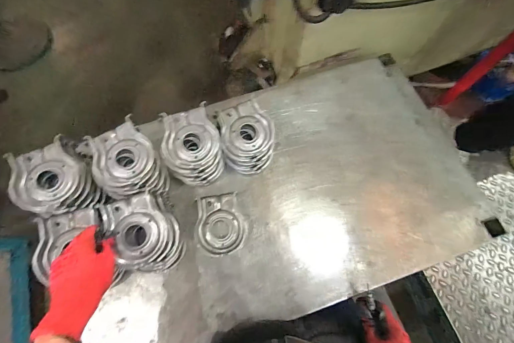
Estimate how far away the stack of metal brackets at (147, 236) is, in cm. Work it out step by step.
Endpoints: (137, 194), (162, 271)
True span ≈ 15.2 cm
Apparent span = √((162 − 137)² + (271 − 194)²) = 81 px
Focal length ≈ 260 px
Depth = focal length × true span / apparent span = 260 × 15.2 / 81 = 48.8 cm
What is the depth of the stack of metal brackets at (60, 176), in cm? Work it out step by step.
Endpoints: (8, 196), (90, 166)
True span ≈ 16.6 cm
Apparent span = √((90 − 8)² + (196 − 166)²) = 87 px
Depth = focal length × true span / apparent span = 260 × 16.6 / 87 = 49.6 cm
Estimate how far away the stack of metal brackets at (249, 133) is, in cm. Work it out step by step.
Endpoints: (249, 100), (249, 174)
True span ≈ 16.4 cm
Apparent span = 174 − 100 = 74 px
Depth = focal length × true span / apparent span = 260 × 16.4 / 74 = 57.6 cm
